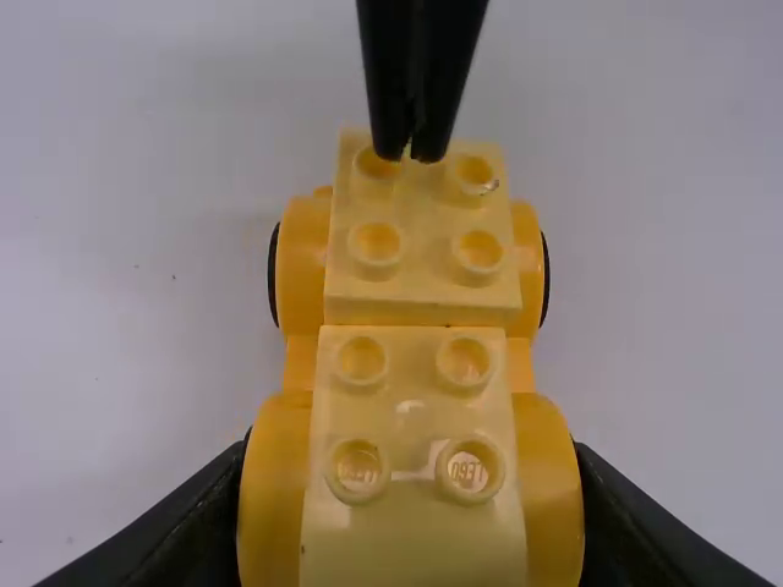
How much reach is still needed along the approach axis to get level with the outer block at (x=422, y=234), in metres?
Estimated 0.011 m.
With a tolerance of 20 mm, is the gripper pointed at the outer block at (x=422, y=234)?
no
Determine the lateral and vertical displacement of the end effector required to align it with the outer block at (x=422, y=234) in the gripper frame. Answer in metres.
Move the gripper 0.003 m to the right and 0.046 m up.
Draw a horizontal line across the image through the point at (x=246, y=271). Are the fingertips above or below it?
In the image, the fingertips are below the point at (x=246, y=271).
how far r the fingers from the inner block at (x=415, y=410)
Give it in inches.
Estimated at 1.0 in.
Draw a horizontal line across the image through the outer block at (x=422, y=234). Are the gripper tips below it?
Yes.
